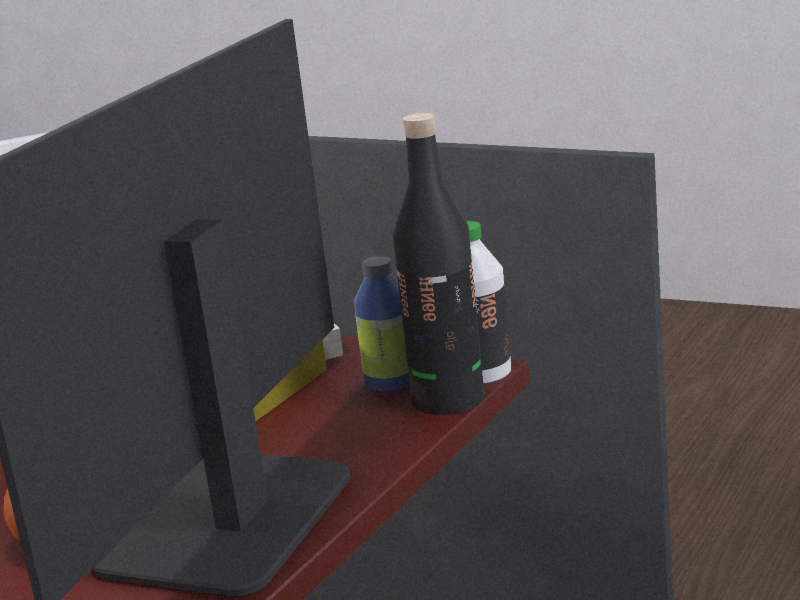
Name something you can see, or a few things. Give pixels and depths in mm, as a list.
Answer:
- monitor (163,329): 1133 mm

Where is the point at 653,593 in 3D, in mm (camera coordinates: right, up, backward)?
(361, -418, -1975)

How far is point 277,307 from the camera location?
1.323 metres

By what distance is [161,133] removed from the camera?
1.119 metres

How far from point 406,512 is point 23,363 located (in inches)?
49.70

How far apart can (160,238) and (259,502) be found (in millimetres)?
271

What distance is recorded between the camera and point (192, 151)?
1165mm

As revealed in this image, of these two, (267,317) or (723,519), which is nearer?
(267,317)

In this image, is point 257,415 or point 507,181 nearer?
point 257,415

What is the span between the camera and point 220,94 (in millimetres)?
1205

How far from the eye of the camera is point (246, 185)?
1256 millimetres

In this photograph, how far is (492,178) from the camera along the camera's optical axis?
1.856m

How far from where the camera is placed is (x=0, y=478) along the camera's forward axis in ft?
4.535

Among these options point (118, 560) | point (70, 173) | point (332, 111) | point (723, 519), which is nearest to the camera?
point (70, 173)

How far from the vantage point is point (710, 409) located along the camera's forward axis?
10.868 ft

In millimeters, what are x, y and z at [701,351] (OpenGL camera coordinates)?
(788, -135, -3622)

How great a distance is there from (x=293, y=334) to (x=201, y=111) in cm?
27.3

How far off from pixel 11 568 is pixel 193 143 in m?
0.408
